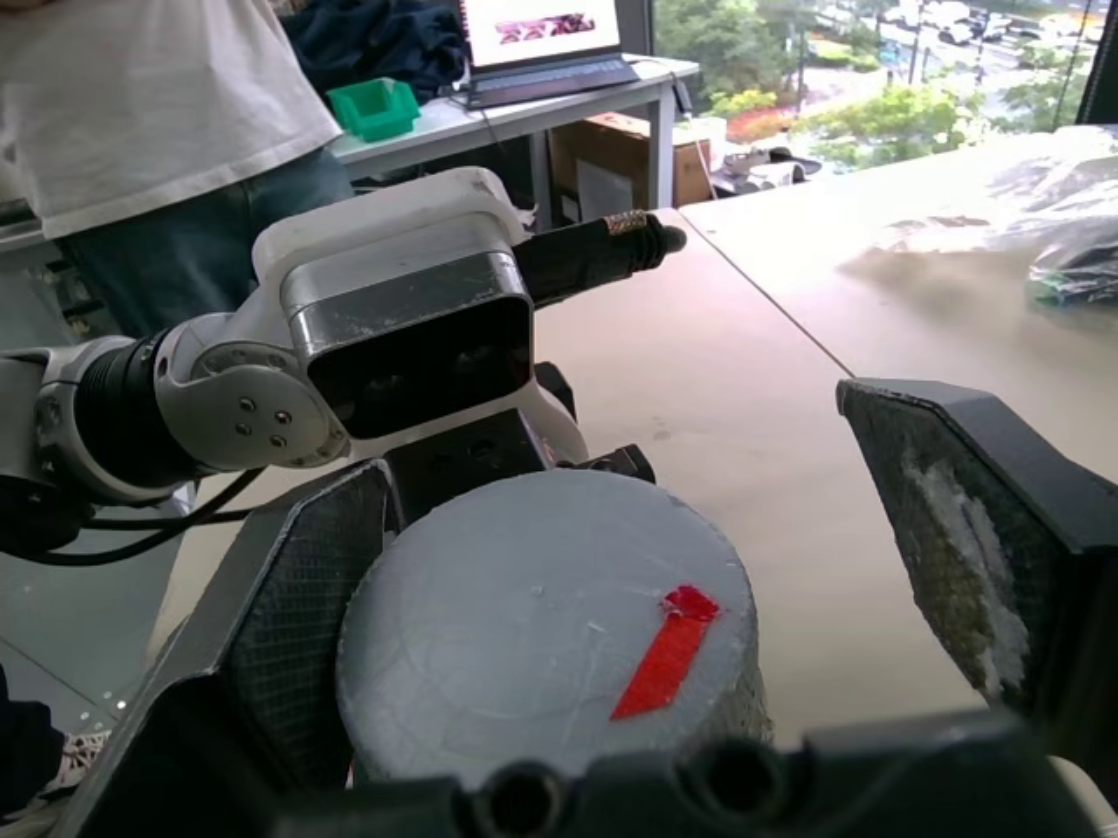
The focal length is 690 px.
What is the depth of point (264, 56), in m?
0.931
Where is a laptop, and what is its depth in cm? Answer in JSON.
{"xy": [533, 48], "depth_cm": 133.2}
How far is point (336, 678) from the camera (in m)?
0.076
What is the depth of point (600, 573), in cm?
7.9
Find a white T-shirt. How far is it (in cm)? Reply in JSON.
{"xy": [142, 105], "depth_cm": 86.9}
